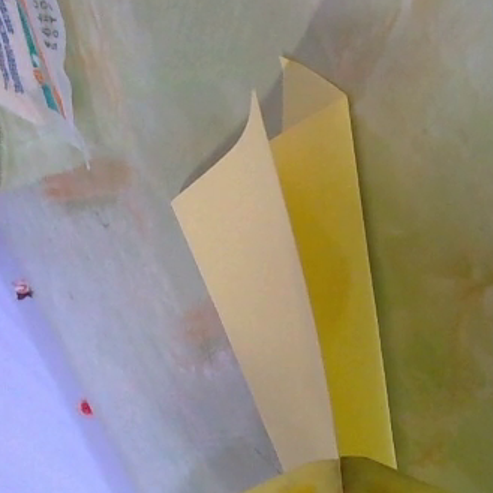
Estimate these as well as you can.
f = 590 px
To line the gripper up with the paper at (271, 221), it should move 13 mm to the left and 31 mm up.
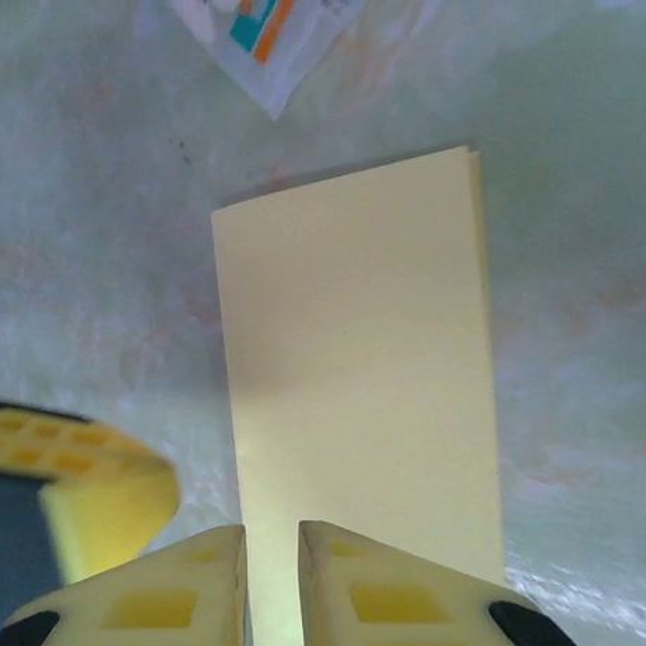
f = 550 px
To line the gripper up with the yellow paper sheet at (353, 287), it should move 28 mm to the right and 12 mm up.
